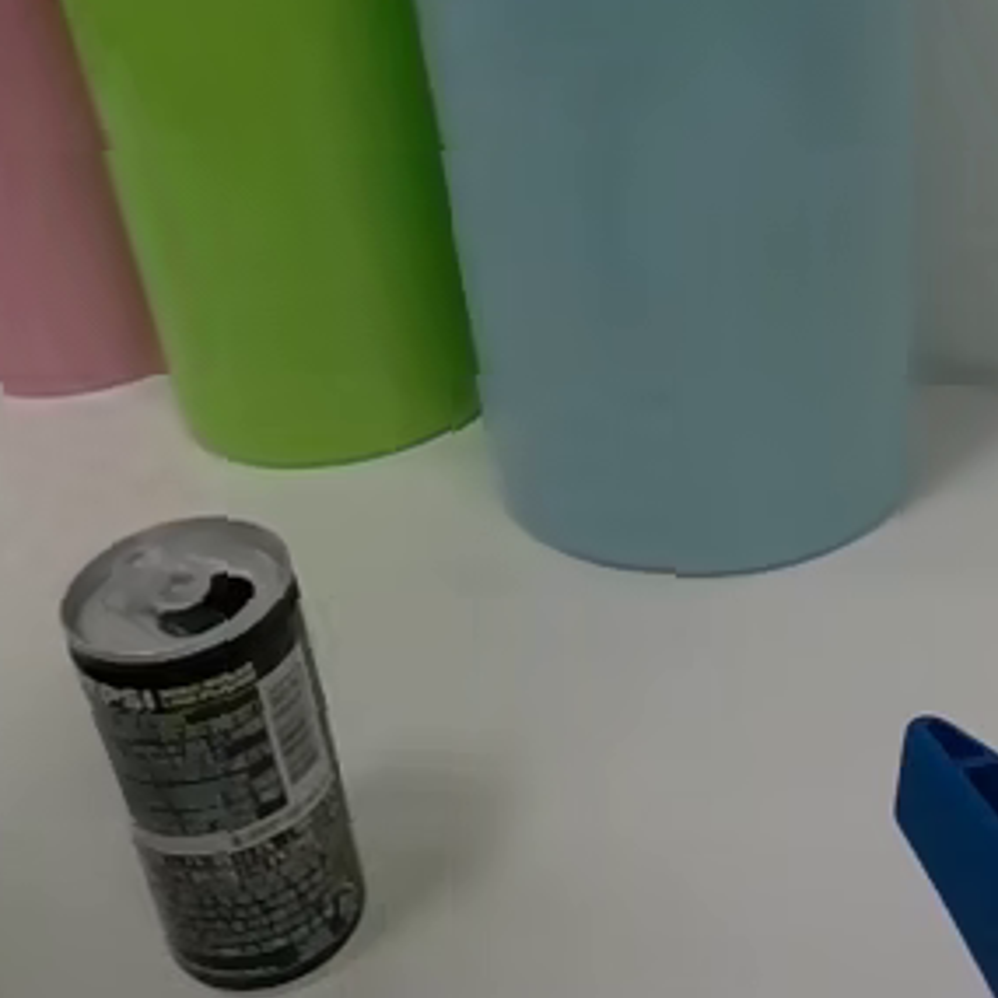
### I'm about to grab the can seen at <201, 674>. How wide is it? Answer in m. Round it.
0.05 metres

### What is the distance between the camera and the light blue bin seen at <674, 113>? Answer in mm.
382 millimetres

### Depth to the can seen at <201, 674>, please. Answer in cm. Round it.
29 centimetres

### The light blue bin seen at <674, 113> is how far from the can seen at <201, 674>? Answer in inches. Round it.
8 inches

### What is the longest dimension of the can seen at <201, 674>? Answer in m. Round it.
0.11 metres

